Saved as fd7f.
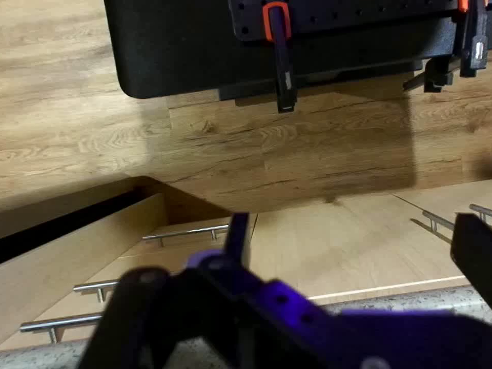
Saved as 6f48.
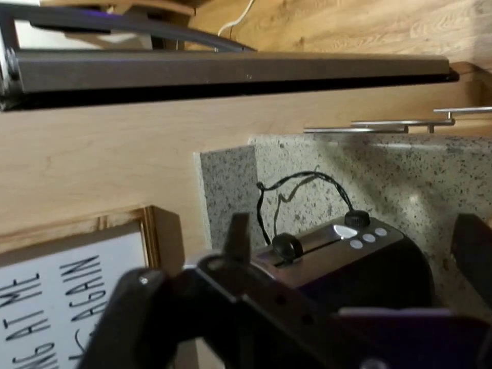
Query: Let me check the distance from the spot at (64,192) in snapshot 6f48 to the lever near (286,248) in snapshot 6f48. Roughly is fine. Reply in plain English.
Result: 31 cm
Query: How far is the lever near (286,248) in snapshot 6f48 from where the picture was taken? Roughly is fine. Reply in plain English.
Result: That's 36 cm.
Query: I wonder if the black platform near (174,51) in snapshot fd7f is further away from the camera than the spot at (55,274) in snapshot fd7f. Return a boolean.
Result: false
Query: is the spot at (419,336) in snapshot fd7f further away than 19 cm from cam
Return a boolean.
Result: false
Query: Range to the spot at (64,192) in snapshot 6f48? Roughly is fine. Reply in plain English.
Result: Its depth is about 51 cm.
